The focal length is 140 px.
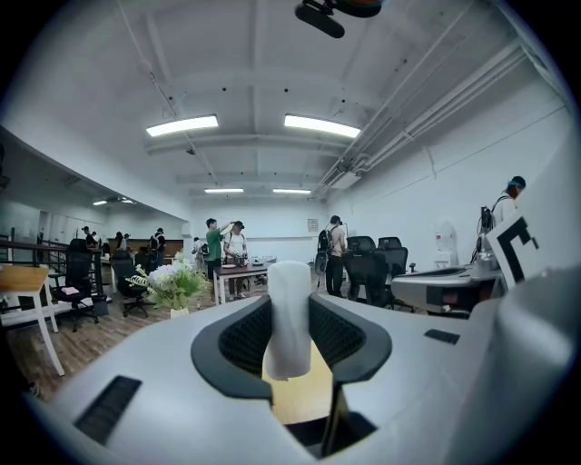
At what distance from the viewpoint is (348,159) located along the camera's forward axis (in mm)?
3275

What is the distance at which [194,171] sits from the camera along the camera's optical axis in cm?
373.2

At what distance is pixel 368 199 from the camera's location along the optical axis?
3.578 meters

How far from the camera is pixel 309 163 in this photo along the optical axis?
3.988m

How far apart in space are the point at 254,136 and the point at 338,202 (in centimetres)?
390.9

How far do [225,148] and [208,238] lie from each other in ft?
6.983

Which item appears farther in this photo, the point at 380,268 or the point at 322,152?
the point at 322,152

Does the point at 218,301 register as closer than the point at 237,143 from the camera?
Yes

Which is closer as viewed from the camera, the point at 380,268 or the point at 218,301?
the point at 380,268

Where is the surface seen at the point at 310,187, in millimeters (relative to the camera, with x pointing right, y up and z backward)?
(804, 1636, -5003)

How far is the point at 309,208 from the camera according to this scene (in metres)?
6.133

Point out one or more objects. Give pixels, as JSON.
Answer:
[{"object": "cylinder", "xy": [289, 319]}]

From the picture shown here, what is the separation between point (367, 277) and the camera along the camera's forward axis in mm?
1368

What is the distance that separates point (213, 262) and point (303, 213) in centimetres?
431.9

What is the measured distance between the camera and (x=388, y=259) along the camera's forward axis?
1.713m

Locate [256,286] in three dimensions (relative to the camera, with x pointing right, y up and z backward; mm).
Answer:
(-916, -1589, -3692)

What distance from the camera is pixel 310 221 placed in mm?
6083

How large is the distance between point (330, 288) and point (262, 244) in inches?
139.15
